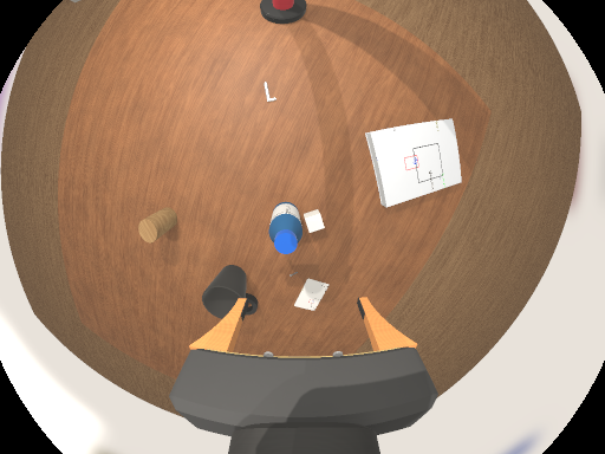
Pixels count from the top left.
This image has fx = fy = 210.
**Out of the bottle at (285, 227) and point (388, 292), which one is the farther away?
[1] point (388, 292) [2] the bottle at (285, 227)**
[1]

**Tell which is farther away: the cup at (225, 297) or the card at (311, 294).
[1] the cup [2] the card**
[2]

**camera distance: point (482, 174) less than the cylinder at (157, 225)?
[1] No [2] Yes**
[1]

